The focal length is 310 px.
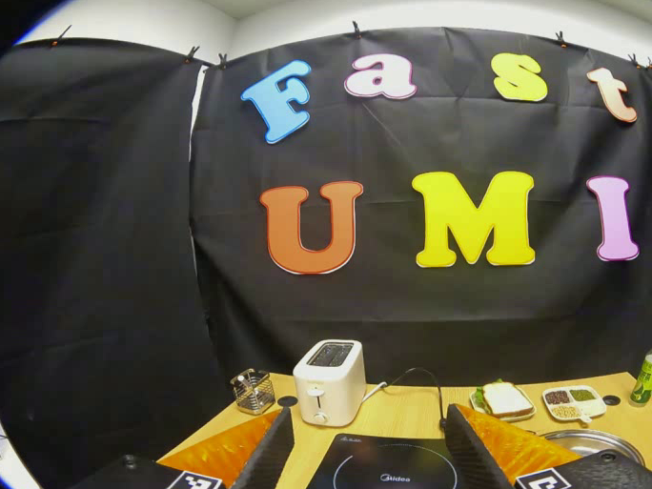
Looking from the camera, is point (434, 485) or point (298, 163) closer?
point (434, 485)

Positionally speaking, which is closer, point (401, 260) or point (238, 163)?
point (401, 260)

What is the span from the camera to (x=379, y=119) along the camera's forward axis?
852 mm

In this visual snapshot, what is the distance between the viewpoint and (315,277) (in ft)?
2.861

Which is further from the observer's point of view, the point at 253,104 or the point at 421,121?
the point at 253,104

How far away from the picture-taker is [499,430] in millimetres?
93

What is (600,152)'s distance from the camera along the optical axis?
62.7cm

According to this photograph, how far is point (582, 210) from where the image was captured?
646 mm

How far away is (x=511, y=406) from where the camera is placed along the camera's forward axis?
468 mm

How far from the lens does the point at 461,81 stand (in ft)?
2.561

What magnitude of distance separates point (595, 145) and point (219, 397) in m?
1.561

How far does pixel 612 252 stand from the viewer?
599 mm

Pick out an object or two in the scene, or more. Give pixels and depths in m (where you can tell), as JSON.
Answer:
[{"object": "black cord", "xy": [440, 404]}, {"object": "white toaster", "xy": [329, 380], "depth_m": 0.528}, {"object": "plate", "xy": [531, 414], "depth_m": 0.435}, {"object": "small wire basket", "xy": [252, 392]}]

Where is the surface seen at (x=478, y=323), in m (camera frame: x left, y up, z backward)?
(-0.412, -0.238, -0.723)

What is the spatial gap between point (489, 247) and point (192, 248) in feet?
2.894

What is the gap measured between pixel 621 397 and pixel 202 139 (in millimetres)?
1548

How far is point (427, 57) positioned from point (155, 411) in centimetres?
153.1

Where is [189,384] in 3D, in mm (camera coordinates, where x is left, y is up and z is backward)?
(454, -474, -799)
